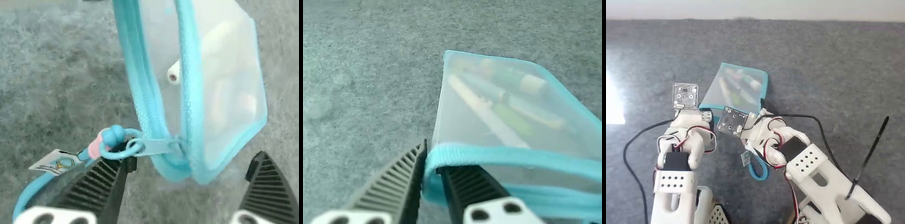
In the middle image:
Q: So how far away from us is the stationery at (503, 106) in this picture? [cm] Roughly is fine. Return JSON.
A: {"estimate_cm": 22}
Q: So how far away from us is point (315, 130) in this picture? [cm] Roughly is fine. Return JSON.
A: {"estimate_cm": 23}
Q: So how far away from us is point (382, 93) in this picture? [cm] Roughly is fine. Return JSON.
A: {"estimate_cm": 24}
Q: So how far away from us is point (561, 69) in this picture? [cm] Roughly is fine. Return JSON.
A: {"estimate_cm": 25}
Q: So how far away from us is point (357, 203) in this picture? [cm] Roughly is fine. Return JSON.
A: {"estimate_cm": 8}
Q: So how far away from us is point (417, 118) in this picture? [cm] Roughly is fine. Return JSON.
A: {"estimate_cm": 23}
